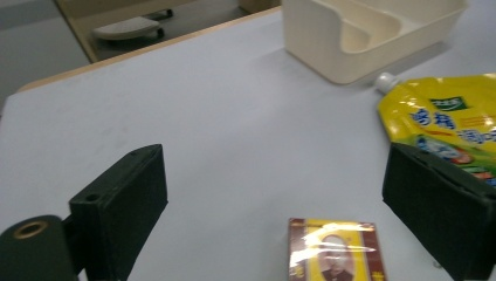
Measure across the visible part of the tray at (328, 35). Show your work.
Physical span: about 22.8 cm
Edges: (286, 46), (445, 46)
Apparent span = 445 - 286 = 159 px
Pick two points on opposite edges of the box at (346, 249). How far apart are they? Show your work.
Physical span: about 5.8 cm
Edges: (288, 249), (379, 249)
Apparent span = 379 - 288 = 91 px
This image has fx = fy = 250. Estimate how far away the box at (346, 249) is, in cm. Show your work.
Depth = focal length * physical span / apparent span = 250 * 5.8 / 91 = 15.9 cm
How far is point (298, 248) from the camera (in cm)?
16.5
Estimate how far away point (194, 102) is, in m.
0.311
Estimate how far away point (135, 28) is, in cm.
164.7
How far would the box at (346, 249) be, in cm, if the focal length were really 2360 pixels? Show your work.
Depth = focal length * physical span / apparent span = 2360 * 5.8 / 91 = 150.4 cm
